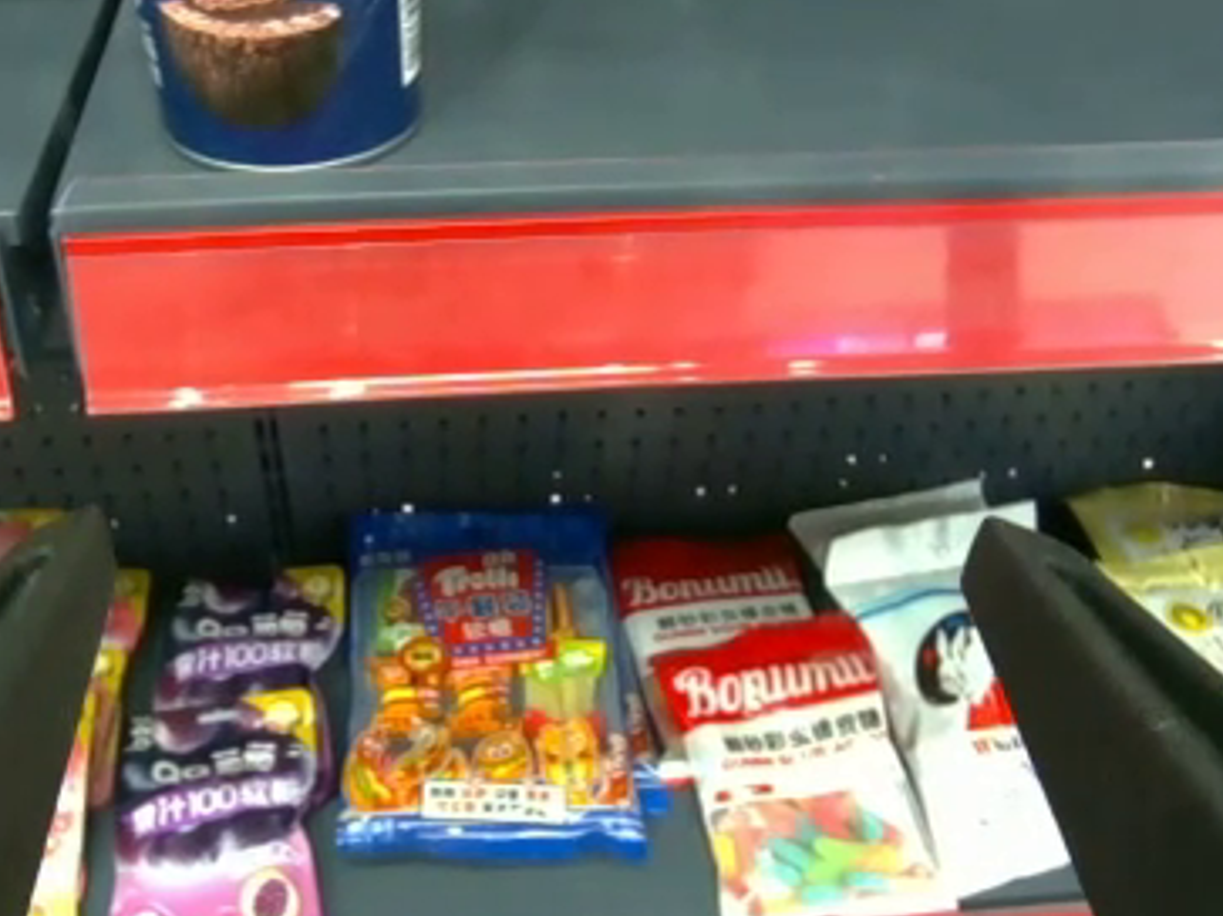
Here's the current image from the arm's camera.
> Could you tell me whether the snack bags would fit into a gap 75 millimetres wide?
Nope
